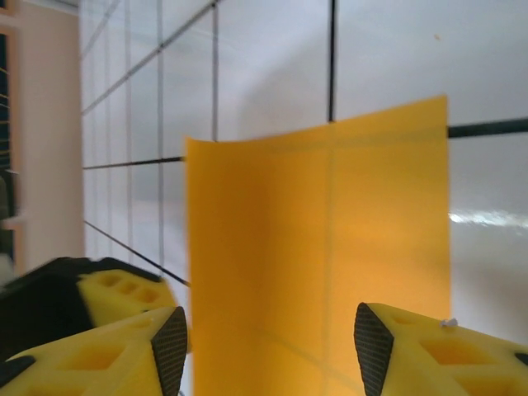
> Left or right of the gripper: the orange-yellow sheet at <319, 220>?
right
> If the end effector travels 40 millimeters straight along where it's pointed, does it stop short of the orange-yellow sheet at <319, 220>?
yes
